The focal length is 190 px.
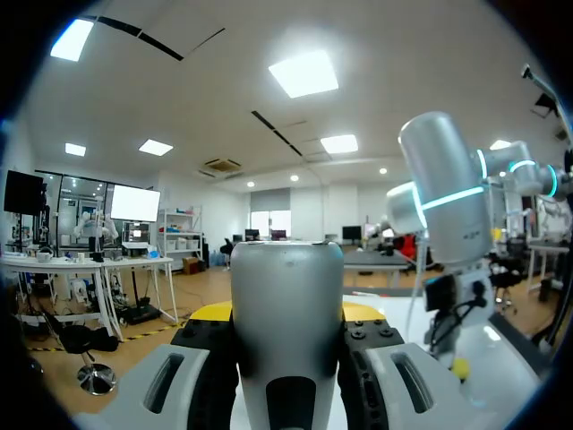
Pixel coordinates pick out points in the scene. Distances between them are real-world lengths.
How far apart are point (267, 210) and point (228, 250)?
172.8 cm

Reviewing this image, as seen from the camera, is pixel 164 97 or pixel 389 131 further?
pixel 389 131

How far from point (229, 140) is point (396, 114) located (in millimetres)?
2751

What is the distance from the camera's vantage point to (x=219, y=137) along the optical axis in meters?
2.87

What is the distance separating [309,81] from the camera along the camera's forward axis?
1.60 m

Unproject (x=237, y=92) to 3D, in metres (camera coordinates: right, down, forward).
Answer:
(-0.644, -1.556, 1.838)

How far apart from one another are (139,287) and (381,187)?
590.8cm

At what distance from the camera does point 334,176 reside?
15.768 feet

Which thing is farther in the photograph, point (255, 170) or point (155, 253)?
point (255, 170)

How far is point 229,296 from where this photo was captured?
9.004ft

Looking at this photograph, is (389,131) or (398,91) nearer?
(398,91)

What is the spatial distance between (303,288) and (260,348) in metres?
0.04

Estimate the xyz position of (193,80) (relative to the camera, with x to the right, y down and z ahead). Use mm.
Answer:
(-1092, -1590, 1474)

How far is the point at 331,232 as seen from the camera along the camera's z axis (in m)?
4.94

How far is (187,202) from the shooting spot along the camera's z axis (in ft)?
14.85

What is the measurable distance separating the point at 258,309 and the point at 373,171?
489.7cm

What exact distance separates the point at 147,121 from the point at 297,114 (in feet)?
7.60

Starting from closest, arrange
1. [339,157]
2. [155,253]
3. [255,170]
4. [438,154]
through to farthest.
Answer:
[438,154] → [155,253] → [339,157] → [255,170]

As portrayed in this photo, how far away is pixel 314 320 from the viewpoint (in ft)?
0.23

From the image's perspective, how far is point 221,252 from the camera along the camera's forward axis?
4.65 m

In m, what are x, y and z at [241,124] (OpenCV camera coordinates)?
(-0.755, -1.481, 2.537)

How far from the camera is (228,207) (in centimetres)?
562.5

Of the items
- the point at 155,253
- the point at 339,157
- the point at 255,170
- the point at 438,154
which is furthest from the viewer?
the point at 255,170
